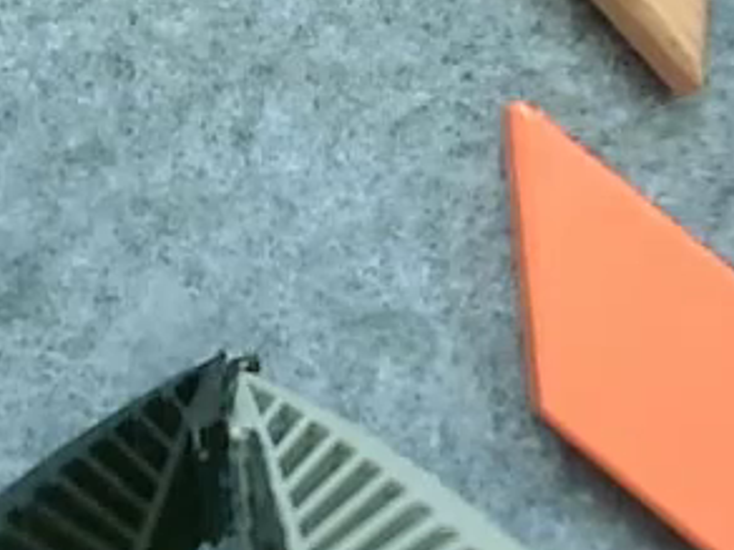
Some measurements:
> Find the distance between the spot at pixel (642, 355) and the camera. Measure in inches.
4.9 in
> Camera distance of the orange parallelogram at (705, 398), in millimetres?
124 mm
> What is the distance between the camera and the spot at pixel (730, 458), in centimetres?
12.4 cm
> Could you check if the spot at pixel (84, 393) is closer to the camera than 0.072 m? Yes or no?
No
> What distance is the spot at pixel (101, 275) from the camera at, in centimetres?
13.1 cm
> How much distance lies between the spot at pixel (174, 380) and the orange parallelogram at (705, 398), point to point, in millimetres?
57 mm
